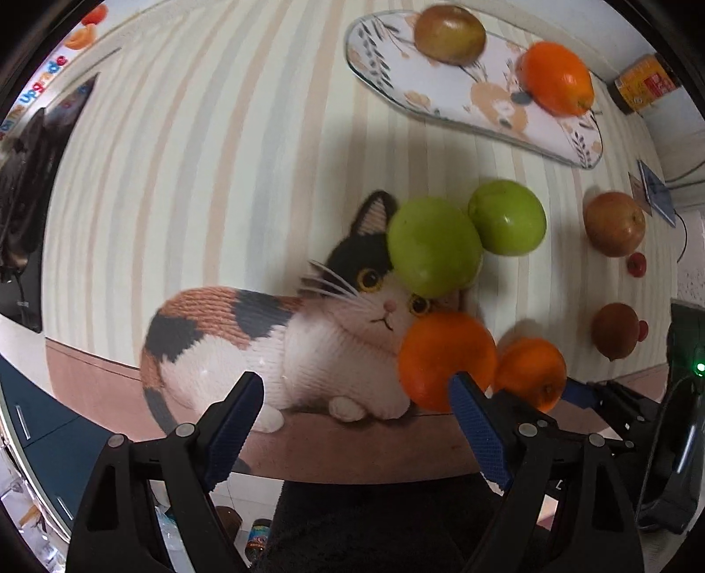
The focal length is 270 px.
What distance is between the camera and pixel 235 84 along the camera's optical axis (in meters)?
0.17

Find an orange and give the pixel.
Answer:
(558, 77)

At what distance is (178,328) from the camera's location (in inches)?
6.95

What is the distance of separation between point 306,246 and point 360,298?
0.05 metres

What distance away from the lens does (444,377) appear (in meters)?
0.14

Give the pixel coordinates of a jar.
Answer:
[644,83]

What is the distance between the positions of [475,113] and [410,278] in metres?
0.16

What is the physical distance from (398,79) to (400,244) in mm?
154

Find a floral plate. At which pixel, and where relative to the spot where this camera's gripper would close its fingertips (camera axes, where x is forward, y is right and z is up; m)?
(461, 101), offset (0.040, 0.091, 0.203)

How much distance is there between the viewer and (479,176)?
0.18m

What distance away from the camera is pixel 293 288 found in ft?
0.59

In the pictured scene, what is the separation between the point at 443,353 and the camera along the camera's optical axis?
0.461ft

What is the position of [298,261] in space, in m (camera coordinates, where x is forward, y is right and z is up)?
(0.179, -0.038, 0.026)

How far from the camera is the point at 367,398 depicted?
0.18 meters

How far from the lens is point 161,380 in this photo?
17.7 centimetres

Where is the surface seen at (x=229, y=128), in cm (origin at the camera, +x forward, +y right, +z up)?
(17.1, -10.3, 14.0)

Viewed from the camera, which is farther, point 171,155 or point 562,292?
point 562,292

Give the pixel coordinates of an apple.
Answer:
[450, 33]

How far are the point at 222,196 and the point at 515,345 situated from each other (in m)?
0.24
